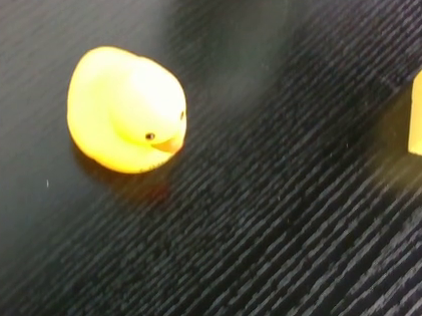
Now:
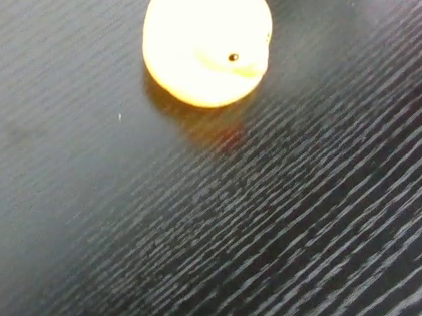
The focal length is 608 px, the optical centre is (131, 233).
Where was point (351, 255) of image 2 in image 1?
[271, 311]
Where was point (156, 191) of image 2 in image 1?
[85, 257]
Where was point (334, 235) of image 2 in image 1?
[254, 292]
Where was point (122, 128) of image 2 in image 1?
[50, 195]
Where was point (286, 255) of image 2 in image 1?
[210, 314]
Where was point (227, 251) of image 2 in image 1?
[154, 313]
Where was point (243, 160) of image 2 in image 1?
[167, 222]
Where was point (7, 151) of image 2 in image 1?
out of view
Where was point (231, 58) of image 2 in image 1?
[148, 137]
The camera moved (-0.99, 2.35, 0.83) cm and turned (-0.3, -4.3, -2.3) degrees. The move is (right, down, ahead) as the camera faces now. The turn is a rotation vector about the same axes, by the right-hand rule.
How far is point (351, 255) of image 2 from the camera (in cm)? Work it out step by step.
In image 1: (271, 311)
Lens distortion: small
Corrected for the turn = (271, 311) rotated by (0.3, 4.3, 2.3) degrees = (317, 316)
Parallax in y = 316 - 255 = 61 px
Pixels from centre = 316 - 233 = 83 px
Depth = (focal length × move down - pixels from centre × move ahead) / parallax = (608 × 2.35 - 83 × 0.83) / 61 = (1428.8 - 68.89) / 61 = 1359.91 / 61 = 22.3 cm
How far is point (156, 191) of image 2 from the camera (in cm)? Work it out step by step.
In image 1: (85, 257)
Lens distortion: small
Corrected for the turn = (85, 257) rotated by (0.3, 4.3, 2.3) degrees = (130, 253)
Parallax in y = 253 - 191 = 62 px
Pixels from centre = 253 - 233 = 20 px
Depth = (focal length × move down - pixels from centre × move ahead) / parallax = (608 × 2.35 - 20 × 0.83) / 62 = (1428.8 - 16.6) / 62 = 1412.2 / 62 = 22.8 cm
